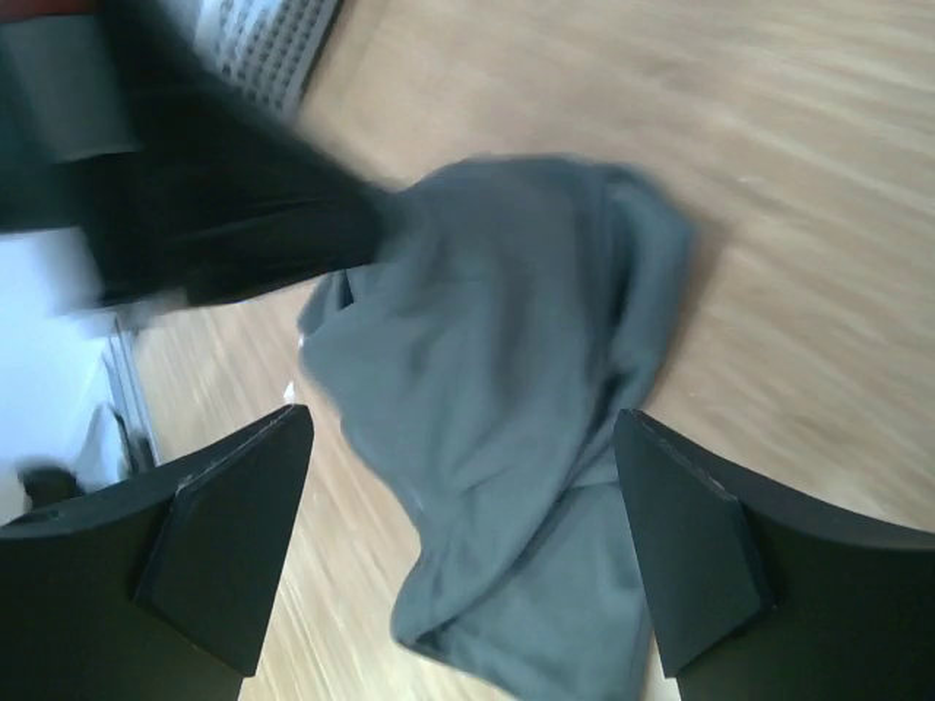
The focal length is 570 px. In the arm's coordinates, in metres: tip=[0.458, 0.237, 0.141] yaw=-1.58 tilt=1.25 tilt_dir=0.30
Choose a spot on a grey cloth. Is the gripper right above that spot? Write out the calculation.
Grey cloth: at (497, 395)
Spot straight below the gripper: (666, 450)
Error right in the image: about -0.070 m
Error up in the image: about 0.028 m
Image right, in the arm's axes = (cos(yaw), sin(yaw)) = (cos(-1.58), sin(-1.58)) = (-0.009, -1.000)
Image up, in the arm's axes = (-sin(yaw), cos(yaw)) = (1.000, -0.009)
Move = error right * image right + error up * image up = -0.070 * (-0.009, -1.000) + 0.028 * (1.000, -0.009) = (0.029, 0.070) m
Target = tip + move = (0.458, 0.237) + (0.029, 0.070) = (0.487, 0.307) m
Length of the move = sqrt(0.029^2 + 0.070^2) = 0.076 m
Lined up (within 0.02 m)? 0.076 >= 0.02, so no
